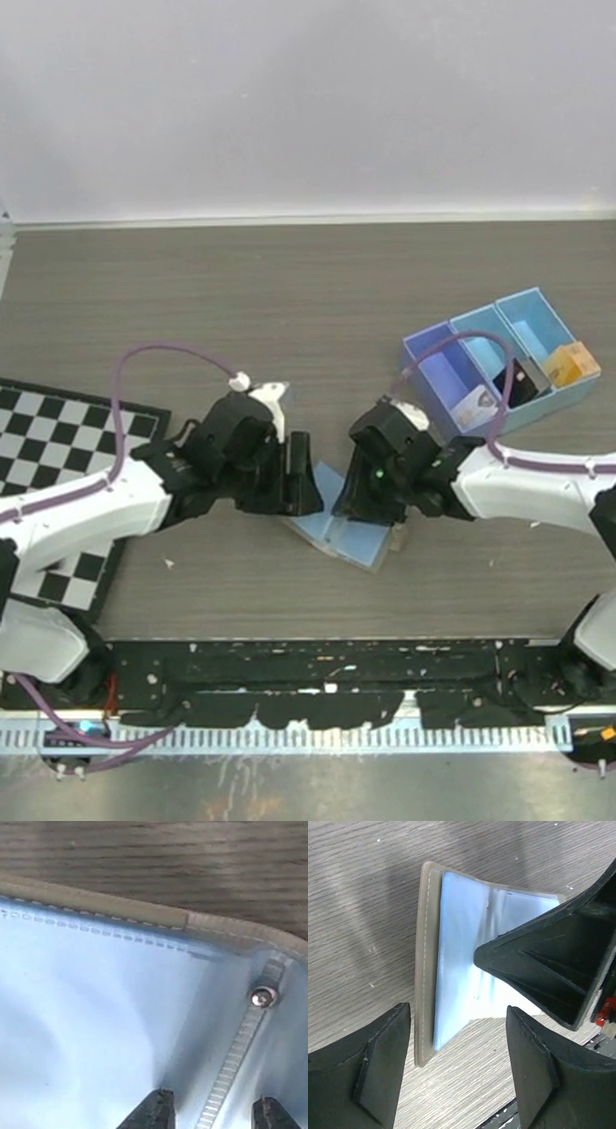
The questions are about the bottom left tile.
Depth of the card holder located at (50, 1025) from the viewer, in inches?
5.4 inches
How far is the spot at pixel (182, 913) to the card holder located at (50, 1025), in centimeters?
3.9 centimeters
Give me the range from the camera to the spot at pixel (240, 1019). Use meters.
0.135 meters
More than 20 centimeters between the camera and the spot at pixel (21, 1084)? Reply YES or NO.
NO
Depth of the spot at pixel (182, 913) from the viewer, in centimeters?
12.6 centimeters
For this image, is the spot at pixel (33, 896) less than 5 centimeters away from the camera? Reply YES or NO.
NO
